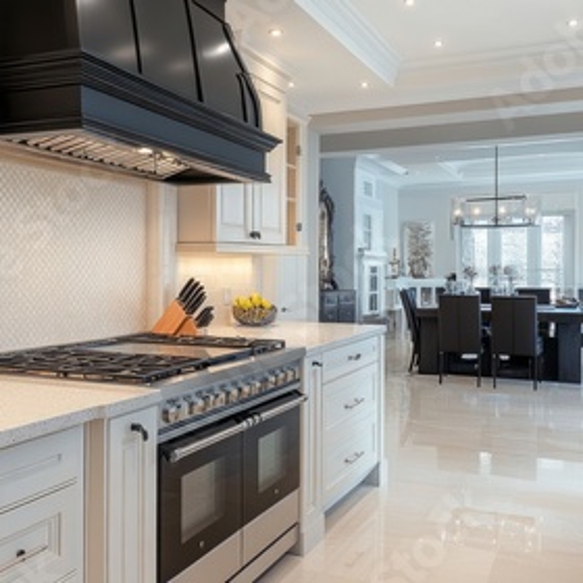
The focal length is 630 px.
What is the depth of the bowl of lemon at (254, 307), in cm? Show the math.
Edges: (231, 310), (277, 310)
True size: about 27.3 cm
Size in pixels = 277 - 231 = 46 px
Distance from the camera = focal length * true size / size in pixels = 630 * 27.3 / 46 = 373.9 cm
